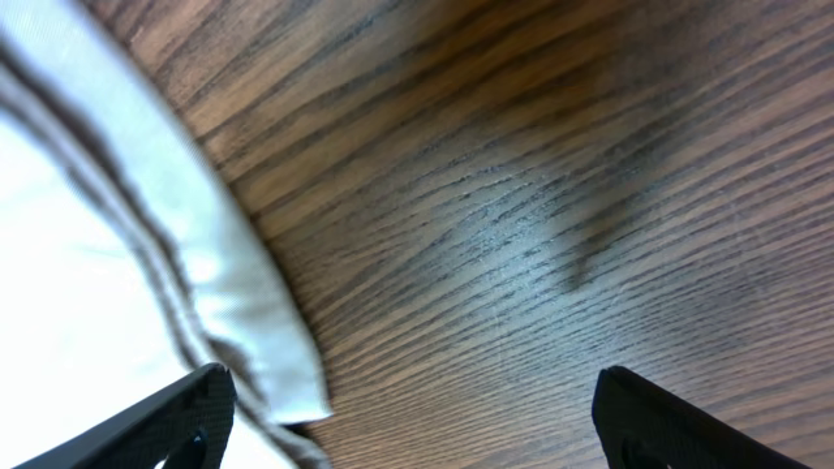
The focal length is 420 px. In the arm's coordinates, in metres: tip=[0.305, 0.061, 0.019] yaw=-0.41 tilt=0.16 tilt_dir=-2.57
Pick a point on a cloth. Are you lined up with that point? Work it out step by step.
Cloth: at (146, 295)
Spot straight below the gripper: (422, 301)
Gap right in the image ≈ -0.086 m
Gap up in the image ≈ -0.007 m
Image right, in the arm's axes = (cos(yaw), sin(yaw)) = (cos(-0.41), sin(-0.41)) = (0.917, -0.399)
Image up, in the arm's axes = (-sin(yaw), cos(yaw)) = (0.399, 0.917)
Move = gap right × image right + gap up × image up = -0.086 × (0.917, -0.399) + (-0.007) × (0.399, 0.917) = (-0.082, 0.028) m
Goal = tip + move = (0.305, 0.061) + (-0.082, 0.028) = (0.223, 0.089) m
Length of the move = √((-0.082)² + 0.028²) = 0.087 m
Lined up (within 0.02 m)? 0.087 ≥ 0.02, so no
